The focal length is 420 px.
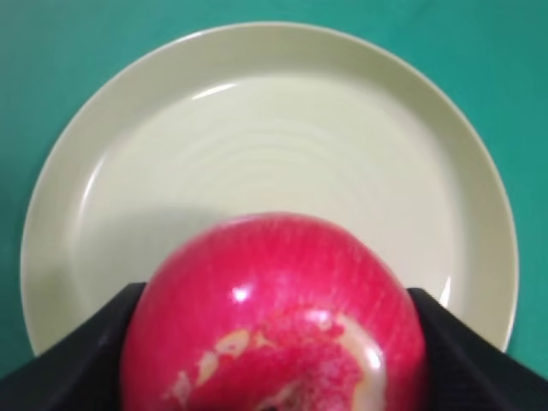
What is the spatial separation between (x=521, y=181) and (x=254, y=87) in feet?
0.382

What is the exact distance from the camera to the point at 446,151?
6.60 inches

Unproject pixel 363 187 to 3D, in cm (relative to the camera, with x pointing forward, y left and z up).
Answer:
(17.1, -3.7, 0.4)

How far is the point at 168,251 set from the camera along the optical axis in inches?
6.62

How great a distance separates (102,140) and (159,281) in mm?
106

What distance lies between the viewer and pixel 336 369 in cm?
7.7

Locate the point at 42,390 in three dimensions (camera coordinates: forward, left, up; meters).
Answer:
(0.070, 0.038, -0.031)

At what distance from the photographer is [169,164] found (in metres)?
0.175

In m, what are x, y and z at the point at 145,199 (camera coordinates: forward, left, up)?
(0.172, 0.052, 0.000)

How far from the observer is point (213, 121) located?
178mm

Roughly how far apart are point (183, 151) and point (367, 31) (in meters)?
0.097

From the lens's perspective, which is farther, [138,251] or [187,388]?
[138,251]

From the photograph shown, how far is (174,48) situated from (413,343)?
0.143 meters

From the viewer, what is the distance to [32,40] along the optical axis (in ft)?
0.634

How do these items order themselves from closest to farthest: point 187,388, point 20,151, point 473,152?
point 187,388, point 473,152, point 20,151

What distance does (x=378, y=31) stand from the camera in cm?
18.9

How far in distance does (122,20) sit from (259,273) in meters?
0.163

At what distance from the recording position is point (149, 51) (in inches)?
7.47

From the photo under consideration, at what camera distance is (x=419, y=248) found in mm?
165

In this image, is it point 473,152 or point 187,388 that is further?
point 473,152

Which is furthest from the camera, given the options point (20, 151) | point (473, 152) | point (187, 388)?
point (20, 151)

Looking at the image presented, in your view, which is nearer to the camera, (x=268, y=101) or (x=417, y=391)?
(x=417, y=391)

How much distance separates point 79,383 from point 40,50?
0.552ft
